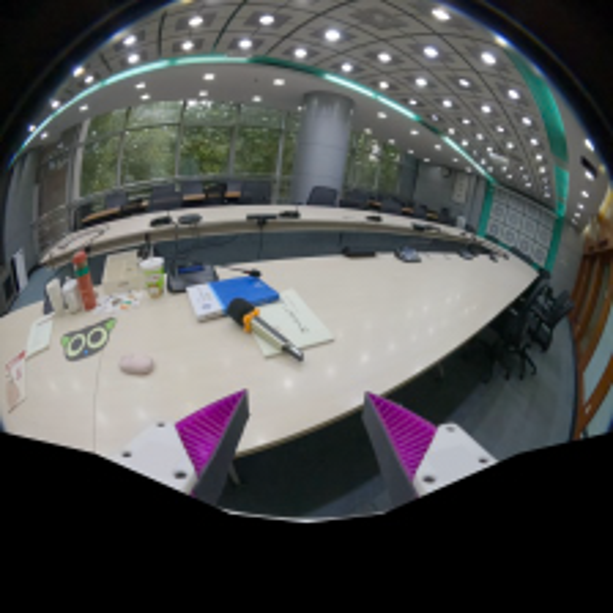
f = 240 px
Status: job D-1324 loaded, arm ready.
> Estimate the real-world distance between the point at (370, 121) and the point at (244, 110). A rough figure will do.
Somewhere around 3.1 m.
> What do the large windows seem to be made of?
They seem to be made of glass.
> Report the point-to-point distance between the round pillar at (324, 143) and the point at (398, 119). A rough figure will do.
approx 2.4 m
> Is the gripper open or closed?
The gripper is open.
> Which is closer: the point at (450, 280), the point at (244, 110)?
The point at (450, 280), I think.
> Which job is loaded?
The loaded job is D-1324.
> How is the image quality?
Well lit but low resolution, with fisheye distortion.
